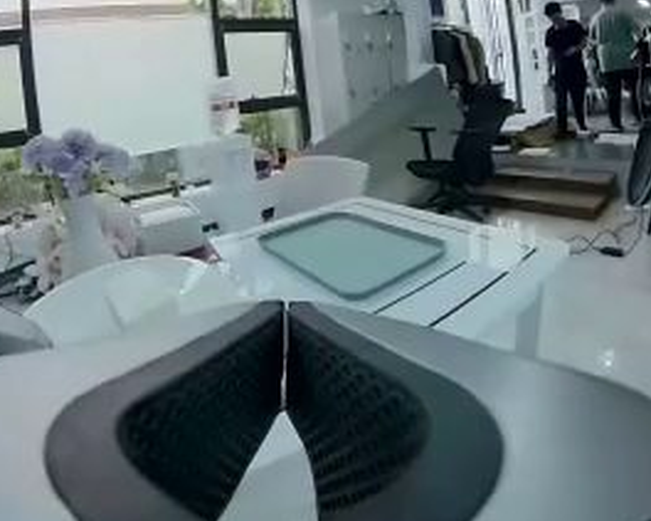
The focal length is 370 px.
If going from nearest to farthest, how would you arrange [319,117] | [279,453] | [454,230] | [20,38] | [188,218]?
[279,453]
[188,218]
[454,230]
[20,38]
[319,117]

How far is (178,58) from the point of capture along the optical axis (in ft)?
9.38

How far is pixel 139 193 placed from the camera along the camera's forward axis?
10.115 feet

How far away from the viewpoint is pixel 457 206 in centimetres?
311.5

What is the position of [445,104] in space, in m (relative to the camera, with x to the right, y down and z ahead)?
(1.290, -1.546, 3.583)

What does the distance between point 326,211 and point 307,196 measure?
1.433ft

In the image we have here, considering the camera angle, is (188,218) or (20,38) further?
(20,38)

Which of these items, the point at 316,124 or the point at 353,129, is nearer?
the point at 353,129

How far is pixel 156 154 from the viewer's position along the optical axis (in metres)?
3.06

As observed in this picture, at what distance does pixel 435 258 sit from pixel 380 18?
11.217ft

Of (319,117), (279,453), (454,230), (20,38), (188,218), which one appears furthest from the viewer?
(319,117)

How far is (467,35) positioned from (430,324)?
4649 millimetres

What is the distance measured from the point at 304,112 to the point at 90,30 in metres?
2.31

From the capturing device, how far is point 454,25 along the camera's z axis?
4.03 m

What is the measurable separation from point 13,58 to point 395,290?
3.39m

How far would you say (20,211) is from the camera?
2498 mm

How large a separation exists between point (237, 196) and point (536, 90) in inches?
221.33

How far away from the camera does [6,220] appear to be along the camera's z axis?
2463 mm

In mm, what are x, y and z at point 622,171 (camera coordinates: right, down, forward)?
(2678, -588, 2873)

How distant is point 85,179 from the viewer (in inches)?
17.94

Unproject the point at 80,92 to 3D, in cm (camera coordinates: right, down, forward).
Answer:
(-206.9, -127.0, 249.6)

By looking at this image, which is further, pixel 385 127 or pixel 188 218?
pixel 385 127

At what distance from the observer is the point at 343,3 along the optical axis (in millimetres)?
3339
